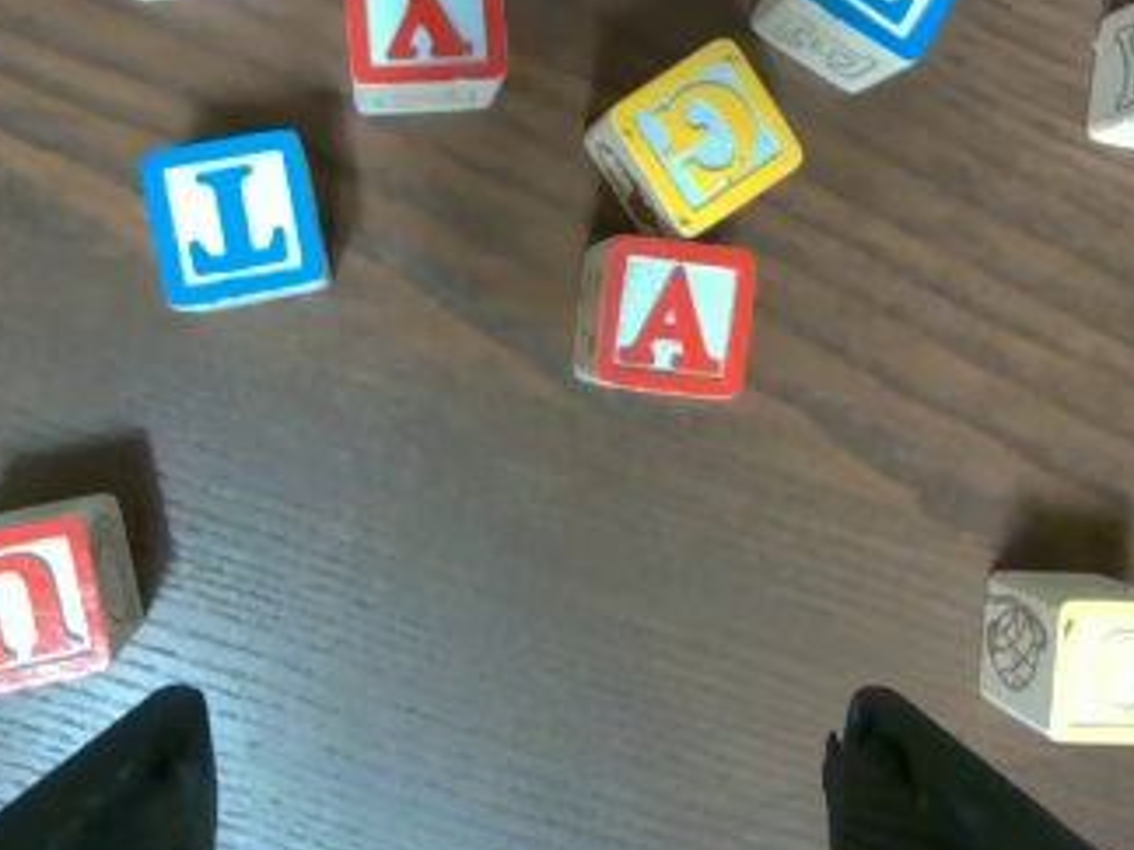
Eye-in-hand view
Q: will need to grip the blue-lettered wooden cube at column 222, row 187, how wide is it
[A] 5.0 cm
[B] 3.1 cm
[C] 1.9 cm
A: [B]
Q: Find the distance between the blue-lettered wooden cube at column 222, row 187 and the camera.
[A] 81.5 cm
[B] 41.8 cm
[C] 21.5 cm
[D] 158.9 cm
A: [C]
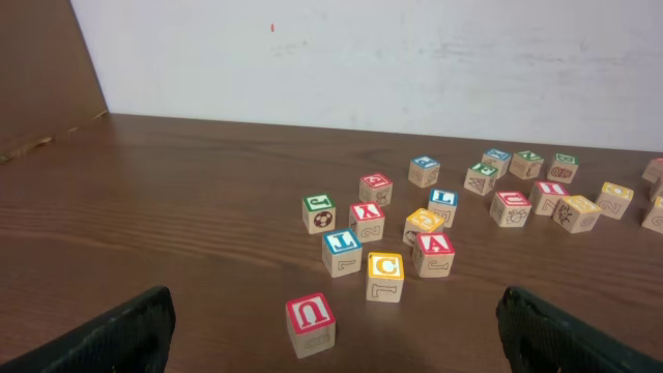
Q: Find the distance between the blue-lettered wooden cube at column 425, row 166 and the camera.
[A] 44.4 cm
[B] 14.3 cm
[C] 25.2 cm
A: [A]
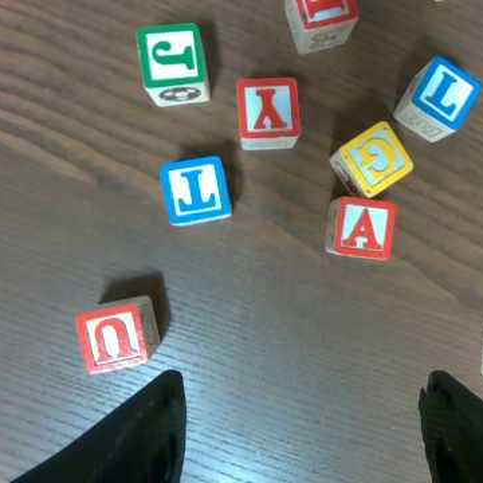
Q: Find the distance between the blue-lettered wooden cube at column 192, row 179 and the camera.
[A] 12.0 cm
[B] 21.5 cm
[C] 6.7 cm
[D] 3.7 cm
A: [B]
